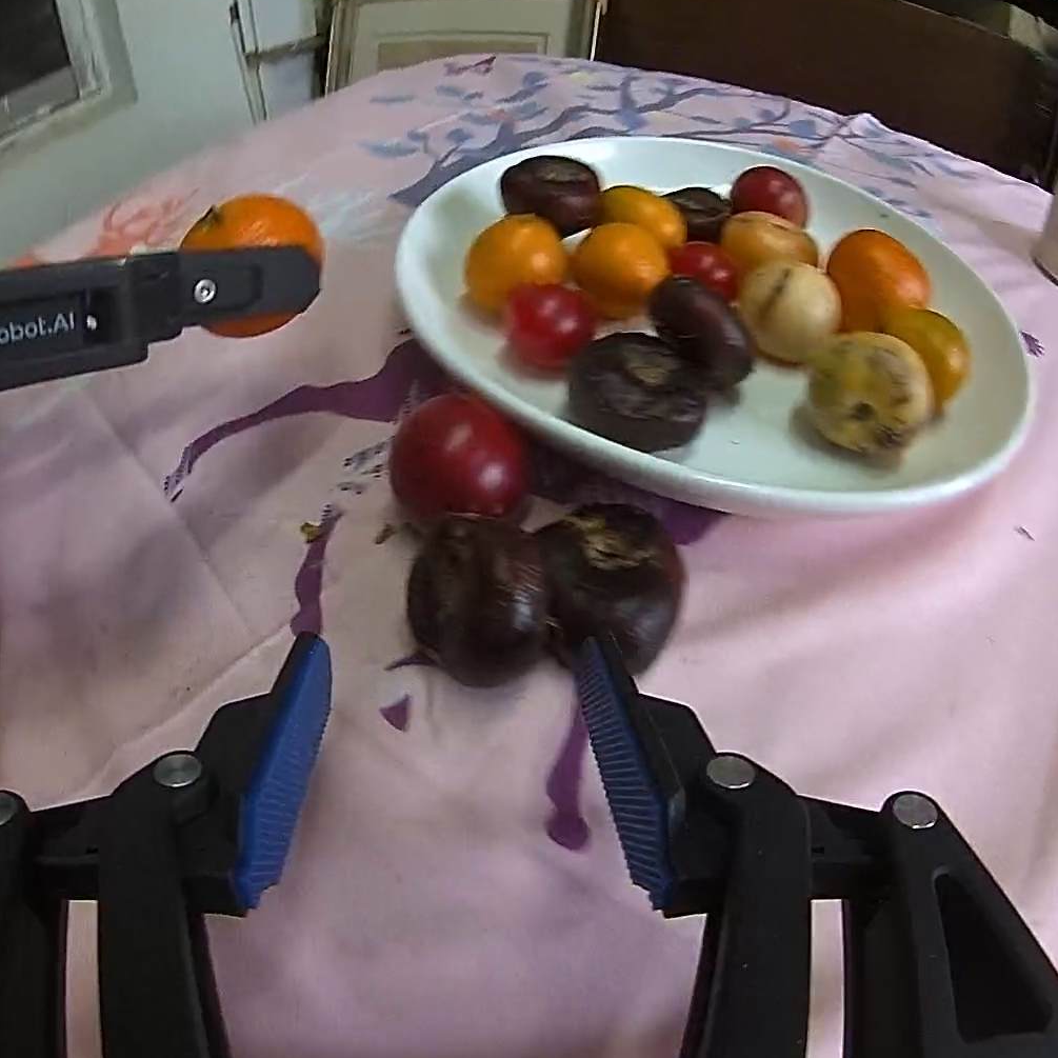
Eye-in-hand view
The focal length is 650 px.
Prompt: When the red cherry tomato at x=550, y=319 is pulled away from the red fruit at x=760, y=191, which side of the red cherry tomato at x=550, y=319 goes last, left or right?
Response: right

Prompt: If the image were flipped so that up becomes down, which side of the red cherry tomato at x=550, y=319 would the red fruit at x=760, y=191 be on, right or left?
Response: right

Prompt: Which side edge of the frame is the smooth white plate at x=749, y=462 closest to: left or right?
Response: right

